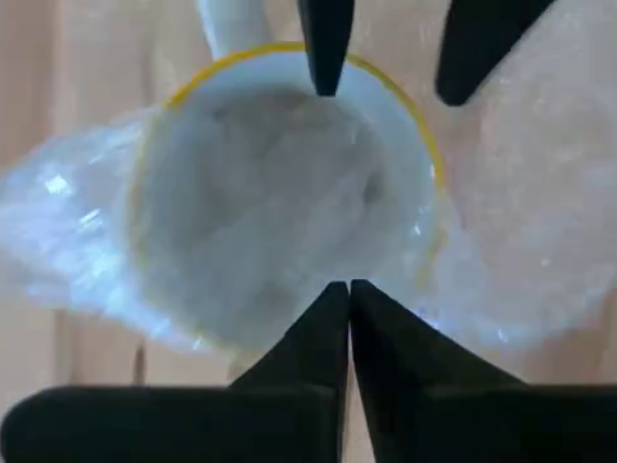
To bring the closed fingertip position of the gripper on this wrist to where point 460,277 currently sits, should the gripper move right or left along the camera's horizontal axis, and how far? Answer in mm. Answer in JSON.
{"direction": "right", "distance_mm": 72}

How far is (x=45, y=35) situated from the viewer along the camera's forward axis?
19.3cm

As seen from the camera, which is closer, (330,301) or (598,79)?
(330,301)

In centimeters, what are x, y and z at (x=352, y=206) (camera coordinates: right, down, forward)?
(2.3, -1.3, 21.3)

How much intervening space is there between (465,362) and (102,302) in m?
0.198

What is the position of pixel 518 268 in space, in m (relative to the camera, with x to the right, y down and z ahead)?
(0.120, 0.021, 0.234)

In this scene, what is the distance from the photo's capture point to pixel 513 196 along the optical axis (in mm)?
228

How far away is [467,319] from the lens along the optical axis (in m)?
0.235

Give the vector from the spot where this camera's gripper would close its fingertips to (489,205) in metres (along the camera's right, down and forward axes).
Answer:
(0.087, -0.033, 0.118)

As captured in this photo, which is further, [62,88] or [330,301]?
[62,88]

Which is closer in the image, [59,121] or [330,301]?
[330,301]

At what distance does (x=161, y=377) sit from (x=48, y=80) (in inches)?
6.16

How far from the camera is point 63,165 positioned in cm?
20.2

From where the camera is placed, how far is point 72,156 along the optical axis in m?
0.202

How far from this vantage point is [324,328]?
7.6 cm

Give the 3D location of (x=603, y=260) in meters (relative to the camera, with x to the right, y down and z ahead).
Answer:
(0.173, 0.017, 0.240)

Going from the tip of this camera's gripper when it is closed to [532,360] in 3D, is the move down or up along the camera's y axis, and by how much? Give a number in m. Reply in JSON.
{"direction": "down", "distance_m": 0.058}

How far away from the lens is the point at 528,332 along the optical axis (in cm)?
24.1

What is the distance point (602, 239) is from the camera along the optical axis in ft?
0.780

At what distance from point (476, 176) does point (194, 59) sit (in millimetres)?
156

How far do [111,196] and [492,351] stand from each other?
0.740ft

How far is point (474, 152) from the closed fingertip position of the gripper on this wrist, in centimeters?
15.0

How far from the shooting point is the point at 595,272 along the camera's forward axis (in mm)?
240

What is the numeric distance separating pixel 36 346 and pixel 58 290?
3.2cm
